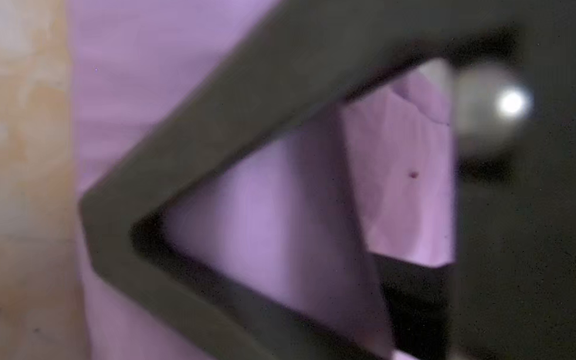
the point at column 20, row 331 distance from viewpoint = 7.6cm.
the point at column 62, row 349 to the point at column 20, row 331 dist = 1.2cm.
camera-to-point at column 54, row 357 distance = 8.2cm.
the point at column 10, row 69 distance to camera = 7.6cm.
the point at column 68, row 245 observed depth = 8.6cm.
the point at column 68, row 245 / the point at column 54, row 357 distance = 2.6cm.
